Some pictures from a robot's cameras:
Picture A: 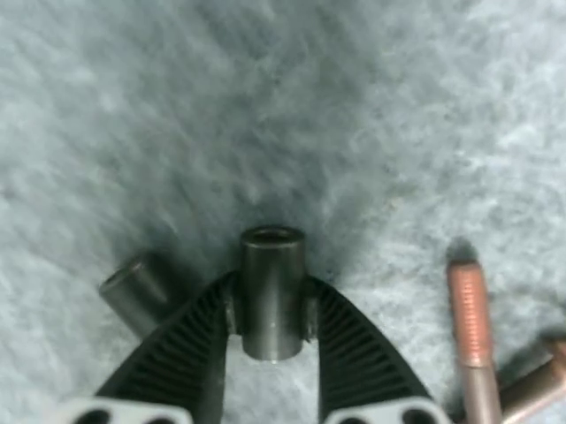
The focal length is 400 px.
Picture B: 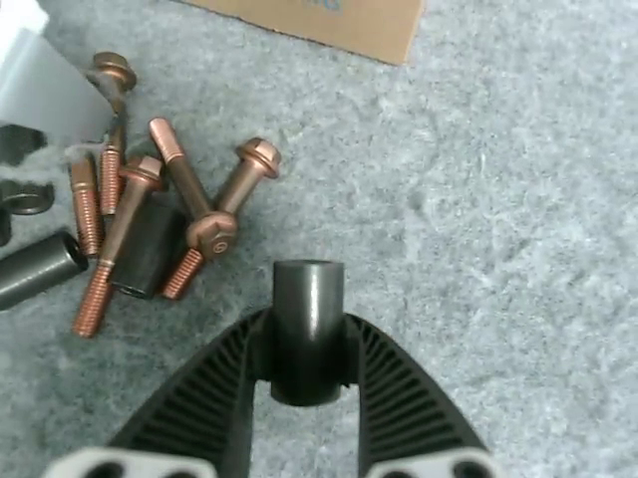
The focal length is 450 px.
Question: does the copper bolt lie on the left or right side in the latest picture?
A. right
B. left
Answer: B

